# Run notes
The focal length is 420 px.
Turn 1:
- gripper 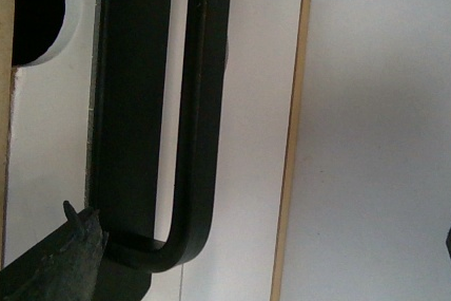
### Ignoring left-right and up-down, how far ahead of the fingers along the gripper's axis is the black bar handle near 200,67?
1.5 in

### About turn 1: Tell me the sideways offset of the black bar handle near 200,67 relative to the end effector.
left: 0.7 in

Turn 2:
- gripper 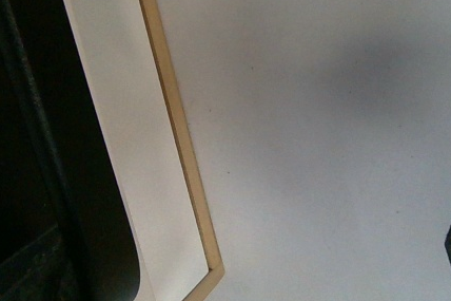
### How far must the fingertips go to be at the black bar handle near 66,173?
1.9 in

